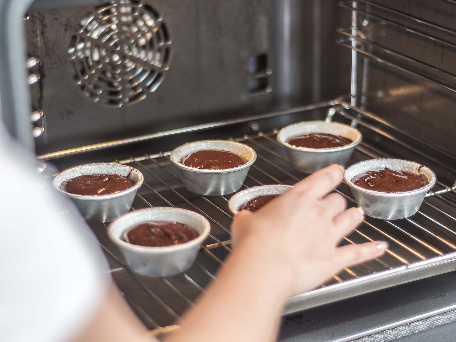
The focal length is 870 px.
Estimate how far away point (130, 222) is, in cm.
72.8
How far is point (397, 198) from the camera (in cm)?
74.7
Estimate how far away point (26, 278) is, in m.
0.468
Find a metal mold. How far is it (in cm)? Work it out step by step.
Position in the image: (160, 254)
Edges: (116, 244), (206, 237)
Span in the image = √((206 − 116)² + (244 − 237)²) = 90 px
Real span ≈ 7.2 cm
Distance from the camera = focal length × real span ÷ span in the image = 870 × 7.2 ÷ 90 = 69.6 cm
